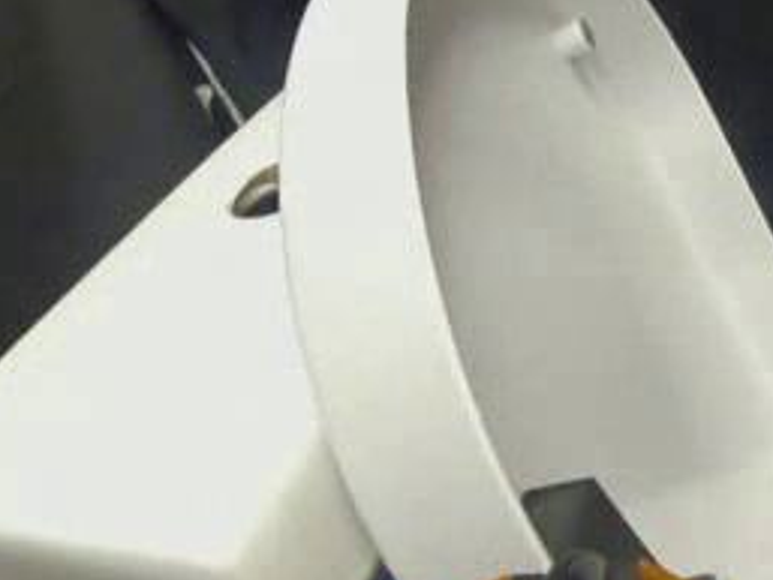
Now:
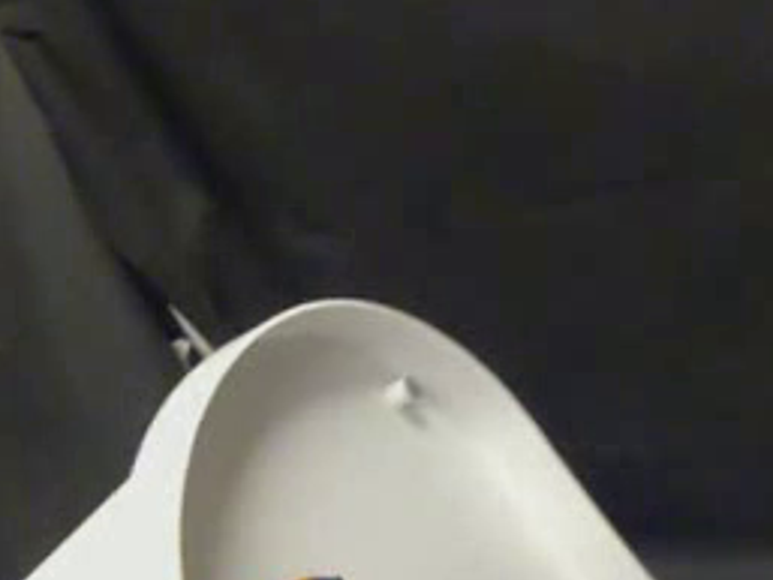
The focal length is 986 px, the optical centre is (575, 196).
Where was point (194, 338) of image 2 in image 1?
[215, 84]
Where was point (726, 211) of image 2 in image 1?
out of view
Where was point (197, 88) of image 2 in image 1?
out of view
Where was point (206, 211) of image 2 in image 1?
out of view
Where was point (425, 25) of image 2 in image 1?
out of view
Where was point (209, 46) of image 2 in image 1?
out of view
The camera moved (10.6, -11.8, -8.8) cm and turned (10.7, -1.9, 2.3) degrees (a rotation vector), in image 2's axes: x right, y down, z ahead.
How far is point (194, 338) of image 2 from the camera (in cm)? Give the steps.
In image 1: (215, 84)
Lens distortion: too large to triangulate
Estimated depth ≈ 116.8 cm
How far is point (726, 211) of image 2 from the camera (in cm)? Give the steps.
In image 1: out of view, so can't triangulate
Estimated depth ≈ 99.0 cm
